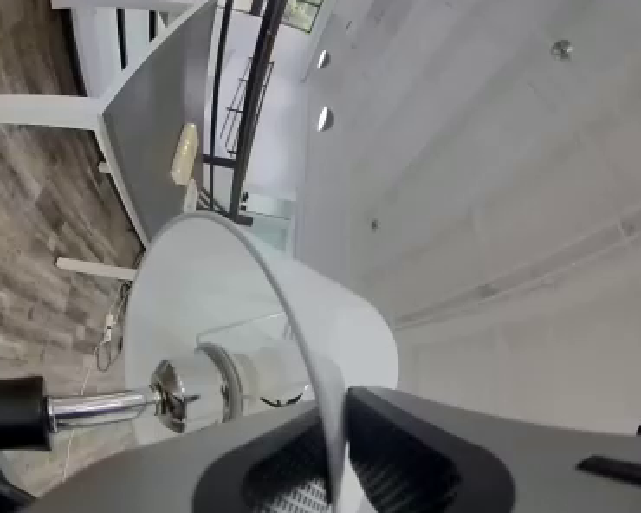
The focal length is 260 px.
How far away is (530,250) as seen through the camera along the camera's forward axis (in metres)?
1.953

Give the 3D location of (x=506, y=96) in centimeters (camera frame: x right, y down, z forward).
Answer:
(194.9, -172.1, 217.3)

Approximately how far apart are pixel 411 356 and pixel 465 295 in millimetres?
1134

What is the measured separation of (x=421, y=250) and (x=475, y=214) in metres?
0.854

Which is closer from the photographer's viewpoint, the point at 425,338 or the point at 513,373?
the point at 513,373

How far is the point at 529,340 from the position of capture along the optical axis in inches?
73.56

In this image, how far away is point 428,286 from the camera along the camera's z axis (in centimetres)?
305.6

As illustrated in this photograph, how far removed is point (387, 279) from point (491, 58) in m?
3.190

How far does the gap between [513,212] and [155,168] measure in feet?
9.067

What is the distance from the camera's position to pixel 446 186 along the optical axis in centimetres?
292.5

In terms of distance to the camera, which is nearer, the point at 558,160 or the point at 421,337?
the point at 558,160

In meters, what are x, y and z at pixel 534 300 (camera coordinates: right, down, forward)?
(1.875, 0.372, 1.885)

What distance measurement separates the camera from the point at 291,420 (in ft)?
0.264

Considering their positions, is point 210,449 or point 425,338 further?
point 425,338

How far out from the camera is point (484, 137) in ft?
8.063

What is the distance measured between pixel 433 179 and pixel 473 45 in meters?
1.824

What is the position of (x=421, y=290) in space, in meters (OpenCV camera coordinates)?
(1.282, 0.423, 3.154)

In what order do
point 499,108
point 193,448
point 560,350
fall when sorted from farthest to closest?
point 499,108, point 560,350, point 193,448

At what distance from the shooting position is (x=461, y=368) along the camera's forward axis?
8.077 ft

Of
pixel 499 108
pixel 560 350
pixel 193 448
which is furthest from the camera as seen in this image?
pixel 499 108

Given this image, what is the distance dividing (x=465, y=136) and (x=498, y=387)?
9.021ft

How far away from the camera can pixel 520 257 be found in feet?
6.698

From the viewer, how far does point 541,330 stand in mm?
1785
